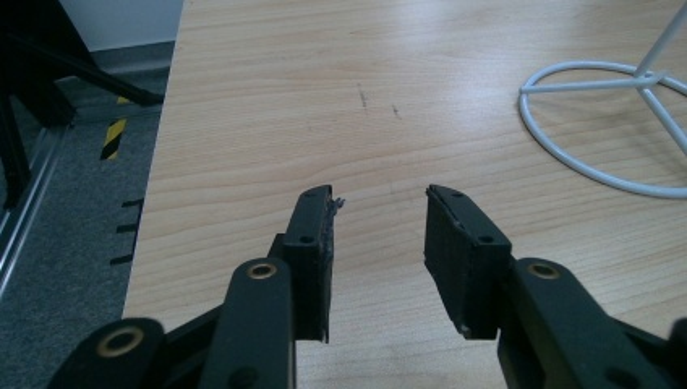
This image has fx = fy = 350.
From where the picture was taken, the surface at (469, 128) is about 24.3 cm away.
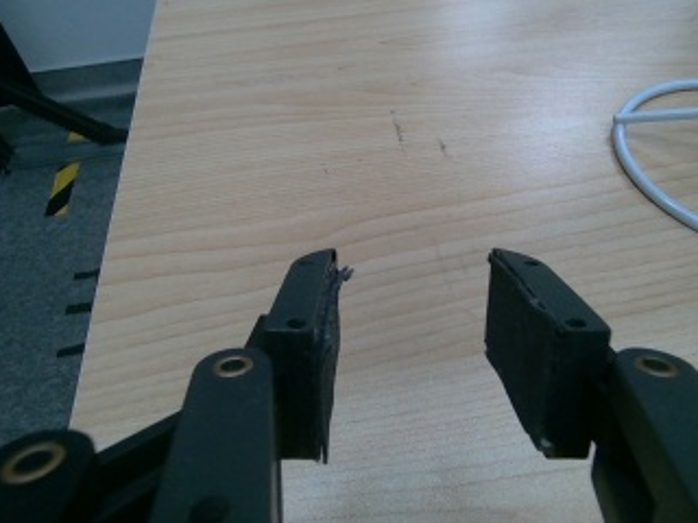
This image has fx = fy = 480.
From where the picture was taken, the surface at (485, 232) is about 21.4 cm away.
